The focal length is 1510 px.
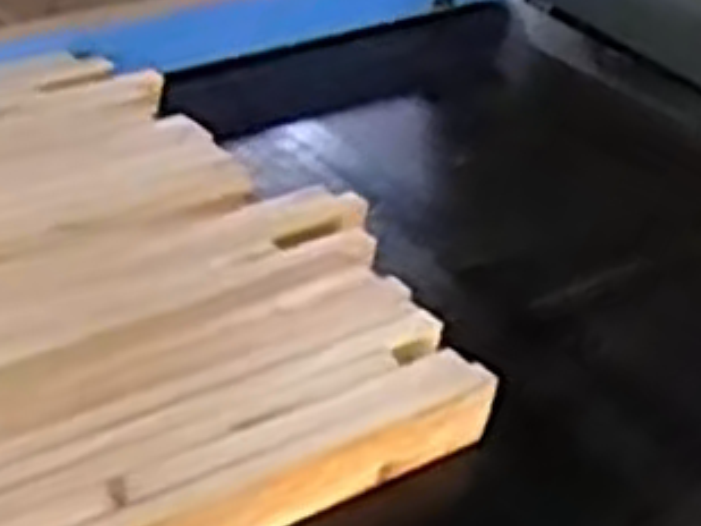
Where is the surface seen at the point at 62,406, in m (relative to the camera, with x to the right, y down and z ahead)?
(-0.163, 0.081, 0.842)

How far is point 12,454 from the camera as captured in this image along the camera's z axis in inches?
31.41

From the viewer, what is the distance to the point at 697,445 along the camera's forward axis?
3.255 feet

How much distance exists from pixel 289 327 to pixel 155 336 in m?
0.08

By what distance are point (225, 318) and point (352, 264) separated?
109 mm

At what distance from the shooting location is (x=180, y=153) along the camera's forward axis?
1097 millimetres

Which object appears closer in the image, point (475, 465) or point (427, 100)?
point (475, 465)

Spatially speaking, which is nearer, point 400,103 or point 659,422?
point 659,422

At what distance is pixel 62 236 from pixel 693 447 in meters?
0.43

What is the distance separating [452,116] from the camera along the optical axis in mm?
1304

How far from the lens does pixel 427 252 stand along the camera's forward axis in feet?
3.71

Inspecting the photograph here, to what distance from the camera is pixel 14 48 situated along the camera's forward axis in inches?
47.41

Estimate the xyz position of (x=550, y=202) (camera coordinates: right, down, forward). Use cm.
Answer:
(15.9, -4.9, 123.7)

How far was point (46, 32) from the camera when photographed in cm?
124.5

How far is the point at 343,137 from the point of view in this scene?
1.25 m

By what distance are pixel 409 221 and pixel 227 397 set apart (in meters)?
0.34

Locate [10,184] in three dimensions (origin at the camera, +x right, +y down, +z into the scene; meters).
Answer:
(-0.233, -0.054, 1.016)

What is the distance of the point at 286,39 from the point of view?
133.1 centimetres

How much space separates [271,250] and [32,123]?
219 millimetres

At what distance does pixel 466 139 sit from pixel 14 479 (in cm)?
60.9
